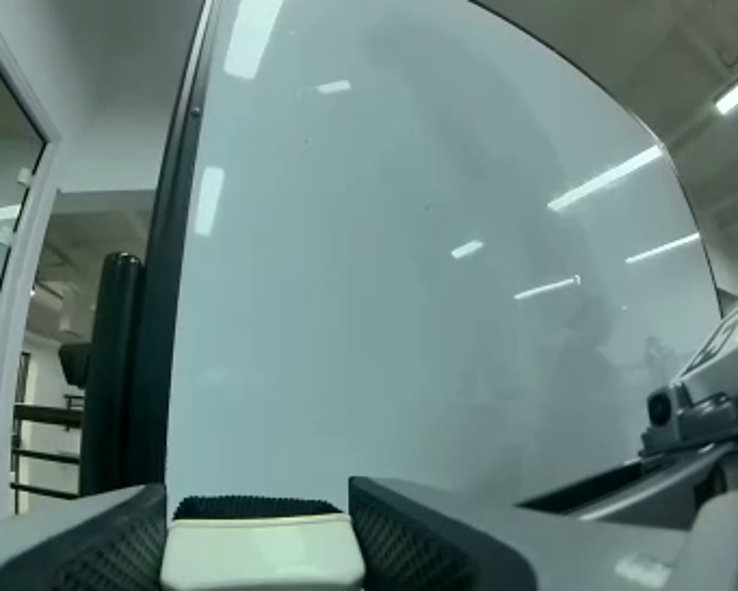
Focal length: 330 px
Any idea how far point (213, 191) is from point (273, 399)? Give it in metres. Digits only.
0.12

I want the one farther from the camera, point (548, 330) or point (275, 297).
point (548, 330)

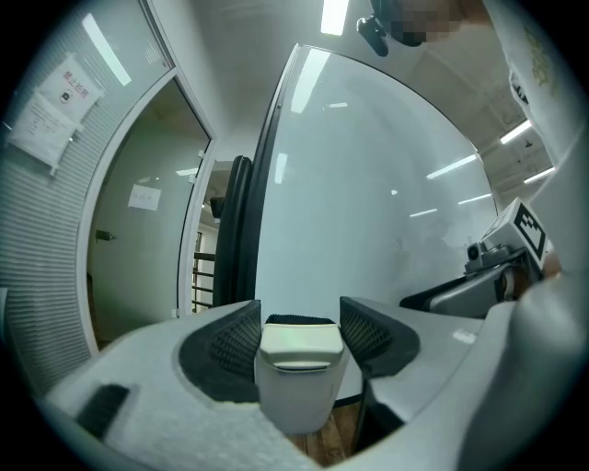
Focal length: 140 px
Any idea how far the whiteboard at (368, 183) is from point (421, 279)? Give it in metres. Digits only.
0.17

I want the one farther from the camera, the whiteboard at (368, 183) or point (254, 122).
point (254, 122)

